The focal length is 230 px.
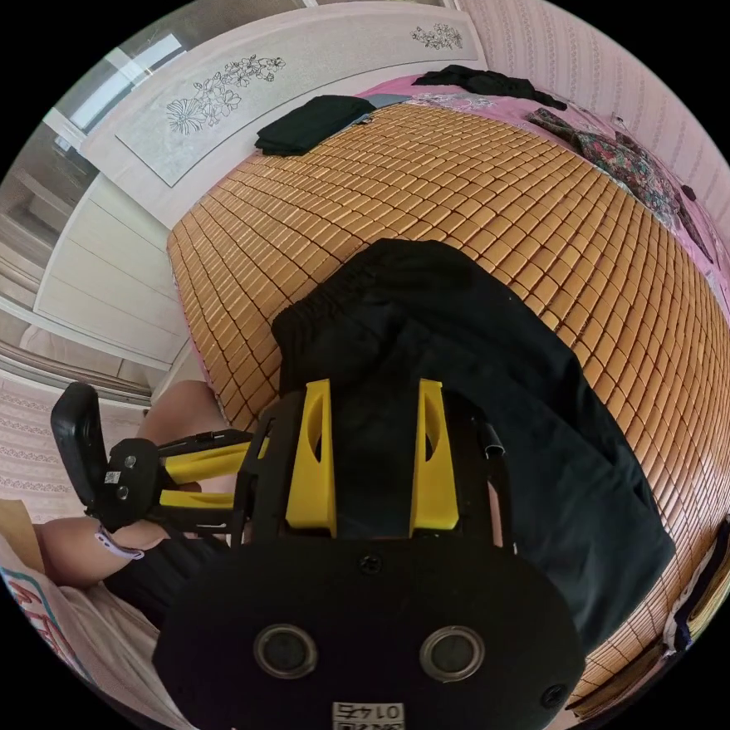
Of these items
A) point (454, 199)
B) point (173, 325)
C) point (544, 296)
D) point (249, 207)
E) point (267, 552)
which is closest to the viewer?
point (267, 552)

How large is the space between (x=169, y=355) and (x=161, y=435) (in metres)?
1.189

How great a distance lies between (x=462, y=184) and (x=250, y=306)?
355mm

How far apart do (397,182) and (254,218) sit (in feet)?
0.896

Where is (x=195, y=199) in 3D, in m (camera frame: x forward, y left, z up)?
(0.533, 0.553, 0.550)

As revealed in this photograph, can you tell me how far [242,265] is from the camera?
33.4 cm

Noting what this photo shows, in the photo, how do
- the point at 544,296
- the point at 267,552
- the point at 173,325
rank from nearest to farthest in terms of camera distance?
the point at 267,552, the point at 544,296, the point at 173,325

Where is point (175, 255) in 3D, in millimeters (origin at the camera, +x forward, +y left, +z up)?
(455, 494, 294)

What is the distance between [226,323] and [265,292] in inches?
3.01

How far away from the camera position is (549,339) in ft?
0.579

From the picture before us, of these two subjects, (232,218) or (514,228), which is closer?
(514,228)

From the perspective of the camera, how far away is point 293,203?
1.146ft

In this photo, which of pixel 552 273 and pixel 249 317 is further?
pixel 249 317

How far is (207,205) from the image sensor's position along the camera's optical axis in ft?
1.604

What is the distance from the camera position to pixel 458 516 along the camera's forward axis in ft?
0.180

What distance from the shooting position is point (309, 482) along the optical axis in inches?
2.61

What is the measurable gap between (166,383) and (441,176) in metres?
1.613

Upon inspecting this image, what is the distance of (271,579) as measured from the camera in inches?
1.44

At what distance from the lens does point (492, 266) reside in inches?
8.84

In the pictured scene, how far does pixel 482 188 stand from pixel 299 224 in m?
0.283

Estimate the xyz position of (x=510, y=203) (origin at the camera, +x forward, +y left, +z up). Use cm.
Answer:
(24.3, -20.0, 22.7)

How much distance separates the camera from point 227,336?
29.9 cm

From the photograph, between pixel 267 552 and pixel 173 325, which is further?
pixel 173 325
